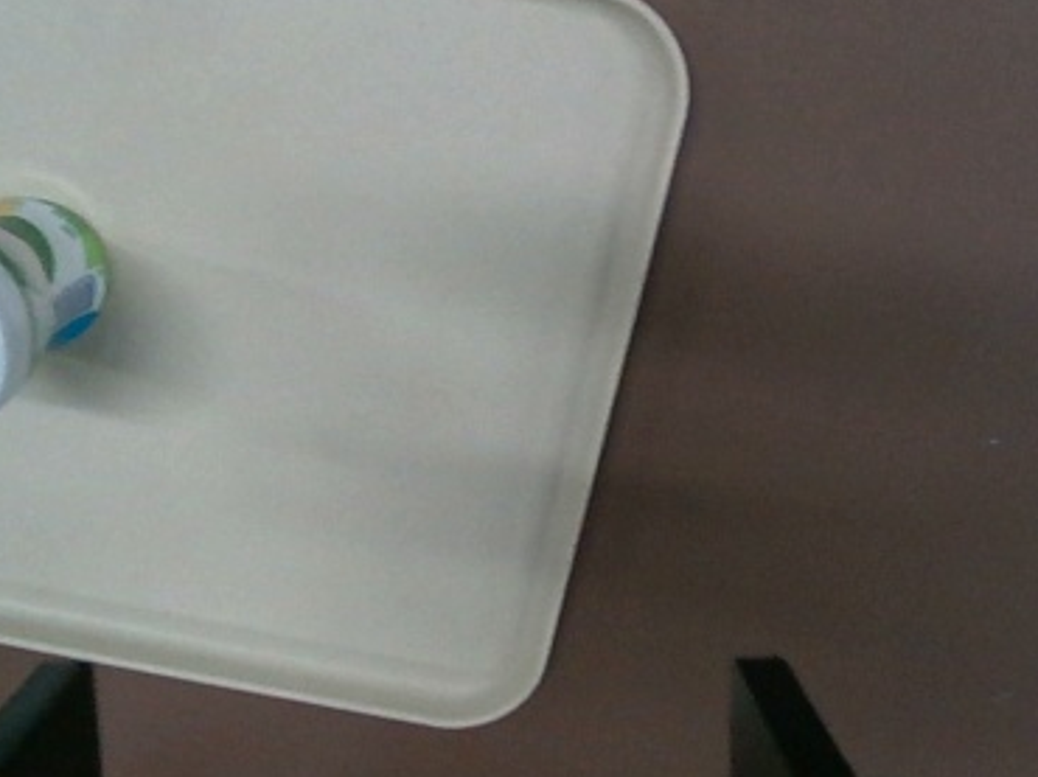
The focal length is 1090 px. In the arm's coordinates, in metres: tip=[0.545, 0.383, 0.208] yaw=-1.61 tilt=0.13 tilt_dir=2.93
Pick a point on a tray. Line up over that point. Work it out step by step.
Tray: at (366, 352)
Where the gripper would land: (474, 293)
Offset right in the image: about -0.038 m
Offset up in the image: about -0.020 m
Image right, in the arm's axes = (cos(yaw), sin(yaw)) = (cos(-1.61), sin(-1.61)) = (-0.039, -0.999)
Image up, in the arm's axes = (-sin(yaw), cos(yaw)) = (0.999, -0.039)
Move = offset right * image right + offset up * image up = -0.038 * (-0.039, -0.999) + (-0.020) * (0.999, -0.039) = (-0.018, 0.039) m
Goal = tip + move = (0.545, 0.383) + (-0.018, 0.039) = (0.527, 0.422) m
Length of the move = sqrt((-0.018)^2 + 0.039^2) = 0.043 m
Lined up before moving (within 0.02 m)? 0.043 >= 0.02, so no
